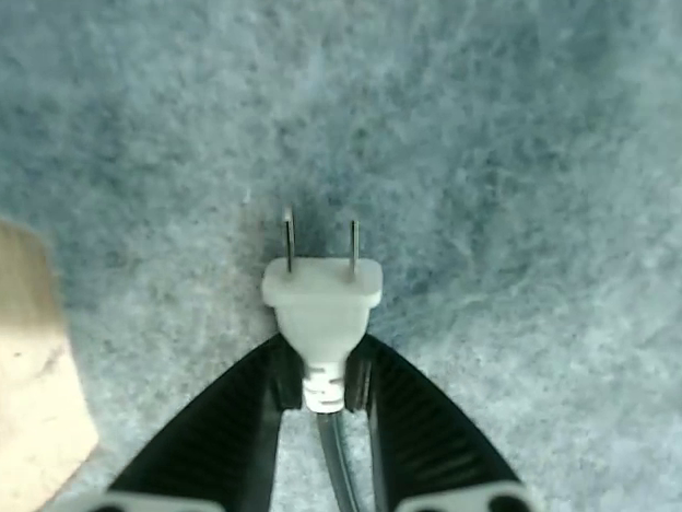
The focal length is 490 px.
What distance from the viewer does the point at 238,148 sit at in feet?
0.33

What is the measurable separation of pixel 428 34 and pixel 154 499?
0.09 meters

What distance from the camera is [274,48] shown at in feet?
0.31

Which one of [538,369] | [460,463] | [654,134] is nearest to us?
[460,463]

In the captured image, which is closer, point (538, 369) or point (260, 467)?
point (260, 467)

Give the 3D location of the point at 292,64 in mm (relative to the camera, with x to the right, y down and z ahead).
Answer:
(-9, -37, 95)

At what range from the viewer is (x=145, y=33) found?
9.2 cm

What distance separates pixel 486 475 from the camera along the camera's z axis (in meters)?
0.08

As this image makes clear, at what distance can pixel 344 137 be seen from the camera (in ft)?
0.33

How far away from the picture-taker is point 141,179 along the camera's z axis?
103mm

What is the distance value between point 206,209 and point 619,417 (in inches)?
4.78

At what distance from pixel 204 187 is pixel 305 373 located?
0.05 m

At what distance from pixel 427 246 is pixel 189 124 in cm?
5.6

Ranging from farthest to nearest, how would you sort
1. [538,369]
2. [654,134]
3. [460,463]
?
[538,369] → [654,134] → [460,463]

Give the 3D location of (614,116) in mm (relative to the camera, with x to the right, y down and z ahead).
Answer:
(56, -29, 100)

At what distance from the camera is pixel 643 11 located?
91mm

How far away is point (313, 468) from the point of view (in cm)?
13.7

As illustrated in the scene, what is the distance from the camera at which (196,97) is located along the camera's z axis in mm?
97

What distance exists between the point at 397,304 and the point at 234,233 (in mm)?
41

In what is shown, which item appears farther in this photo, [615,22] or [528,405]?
[528,405]

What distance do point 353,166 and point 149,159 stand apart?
0.04m

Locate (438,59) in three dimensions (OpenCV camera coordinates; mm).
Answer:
(19, -38, 95)

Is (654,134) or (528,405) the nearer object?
(654,134)
